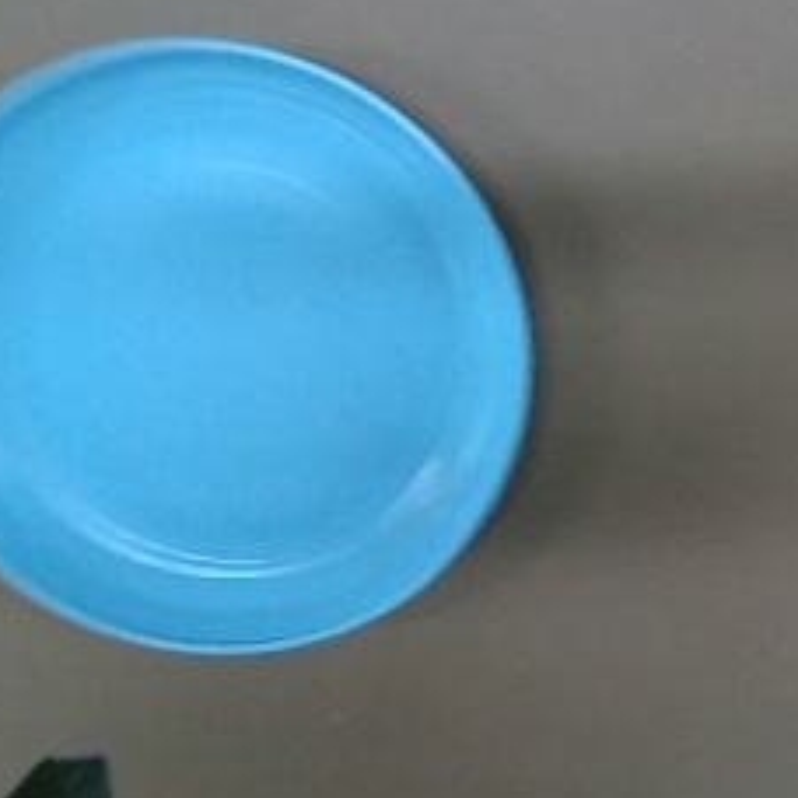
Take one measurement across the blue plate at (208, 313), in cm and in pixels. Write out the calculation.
Physical size ≈ 19.5 cm
Edge pixels: (203, 43), (203, 649)
Size in the image = 649 - 43 = 606 px
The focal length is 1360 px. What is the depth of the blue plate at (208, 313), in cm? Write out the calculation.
Depth = focal length · physical size / size in the image = 1360 · 19.5 / 606 = 43.8 cm
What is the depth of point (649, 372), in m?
0.447
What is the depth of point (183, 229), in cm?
42.8
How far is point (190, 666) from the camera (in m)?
0.467
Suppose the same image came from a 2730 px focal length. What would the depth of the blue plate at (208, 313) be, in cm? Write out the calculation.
Depth = focal length · physical size / size in the image = 2730 · 19.5 / 606 = 87.8 cm
